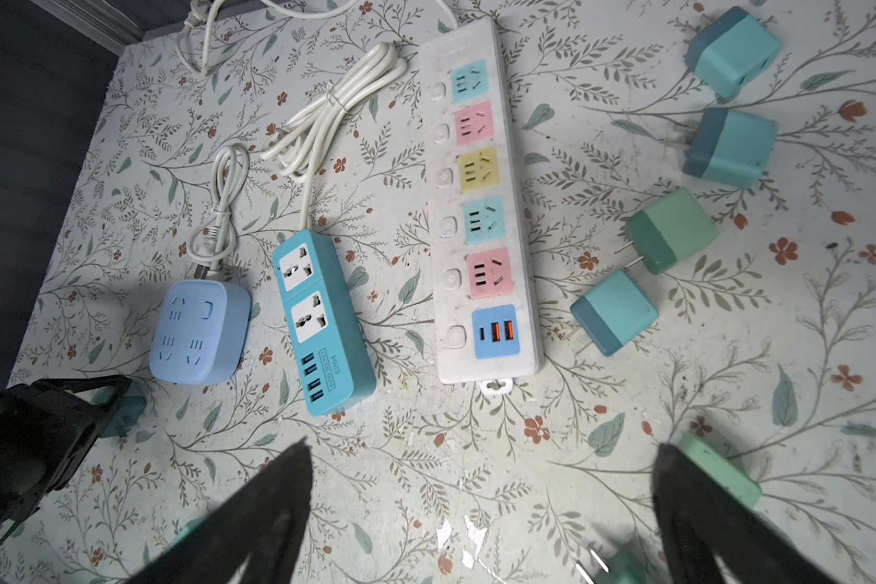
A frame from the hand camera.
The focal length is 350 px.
Distance from the fingertips to the long white strip located at column 482, row 202: 21.3 cm.
The off-center distance of the teal power strip located at column 323, row 321 from the gripper centerline is 13.9 cm left.
